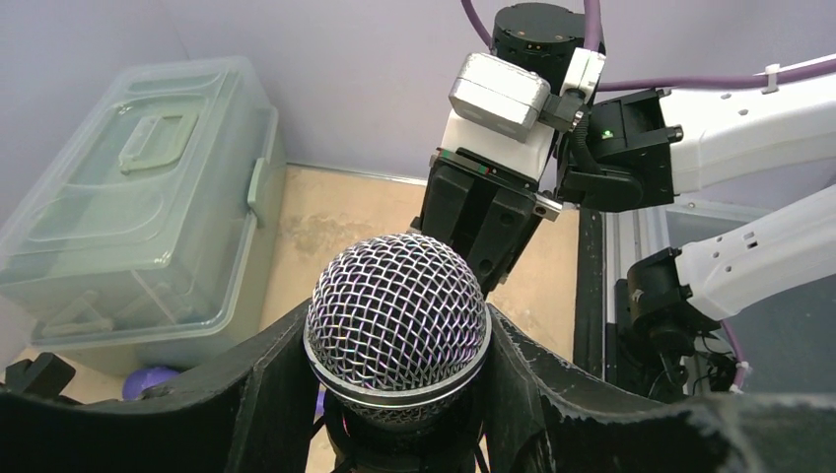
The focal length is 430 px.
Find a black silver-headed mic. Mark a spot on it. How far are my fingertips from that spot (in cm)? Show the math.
Where the fingertips would meet: at (402, 309), depth ≈ 14.8 cm
Black silver-headed mic: at (398, 320), depth ≈ 10.3 cm
Forward = object depth - fingertip depth = 10.3 - 14.8 = -4.5 cm
Right of the fingertips ≈ 0.1 cm
Down from the fingertips ≈ -0.5 cm
Total distance = √(forward² + right² + down²) = √((-4.5)² + 0.1² + (-0.5)²) = 4.5 cm
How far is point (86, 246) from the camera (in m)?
0.39
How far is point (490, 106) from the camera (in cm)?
19.7
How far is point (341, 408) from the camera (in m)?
0.12
